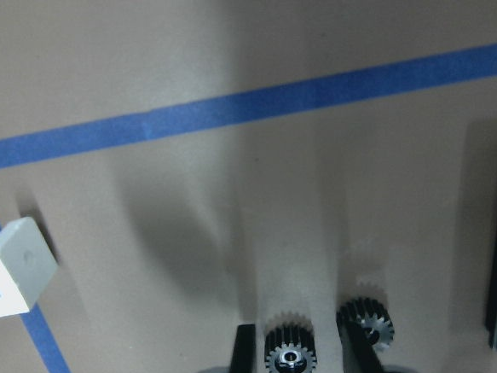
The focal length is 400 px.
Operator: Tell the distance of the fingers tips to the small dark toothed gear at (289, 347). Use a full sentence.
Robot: Distance from the claw tips to the small dark toothed gear at (289, 347) is estimated at 0.5 cm.
